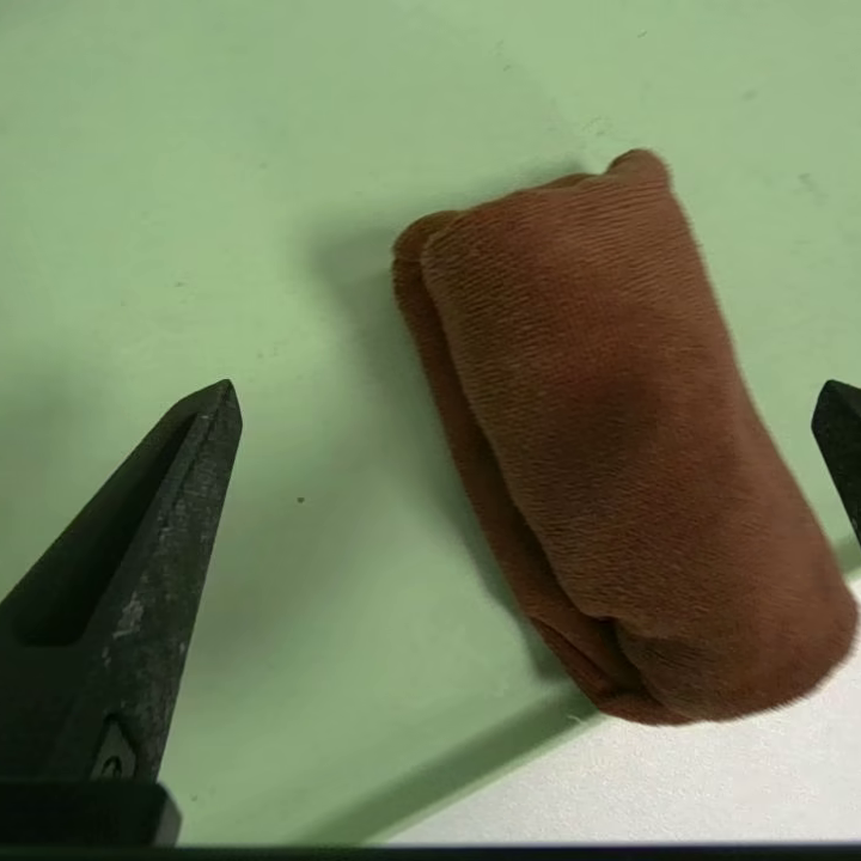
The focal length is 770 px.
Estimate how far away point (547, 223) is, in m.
0.154
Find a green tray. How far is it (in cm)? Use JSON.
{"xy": [57, 238], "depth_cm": 19.2}
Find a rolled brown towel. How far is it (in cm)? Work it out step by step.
Pixel: (620, 444)
Edges: (507, 195), (735, 717)
Size in the image = √((735 - 507)² + (717 - 195)²) = 570 px
Real size ≈ 12.5 cm
Distance = focal length × real size / size in the image = 770 × 12.5 / 570 = 16.9 cm
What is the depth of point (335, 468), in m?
0.205
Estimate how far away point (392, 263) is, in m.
0.197
